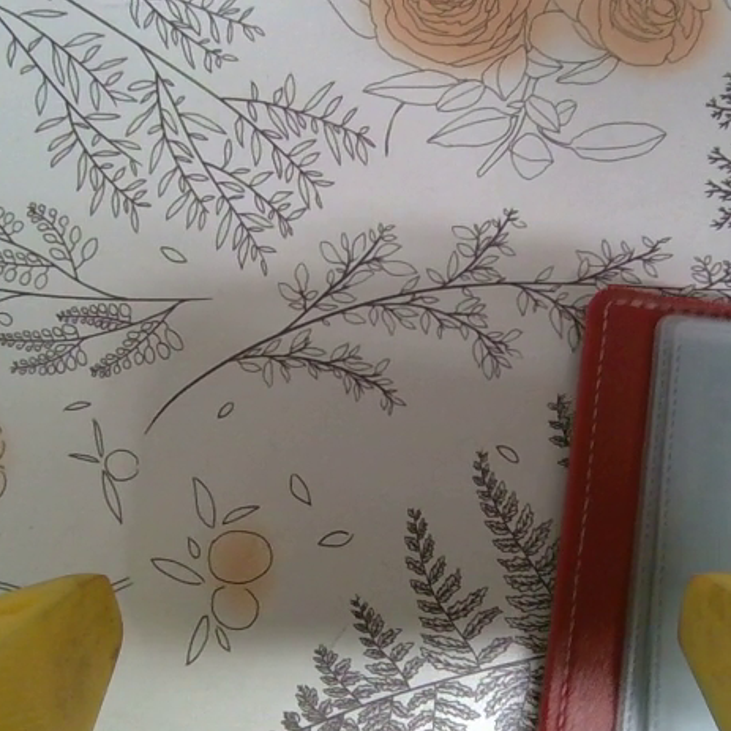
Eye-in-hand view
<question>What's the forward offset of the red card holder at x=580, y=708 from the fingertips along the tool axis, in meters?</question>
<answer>0.010 m</answer>
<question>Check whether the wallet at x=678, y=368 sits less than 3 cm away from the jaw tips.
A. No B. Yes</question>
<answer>A</answer>
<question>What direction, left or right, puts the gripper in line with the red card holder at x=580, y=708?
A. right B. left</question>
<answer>A</answer>
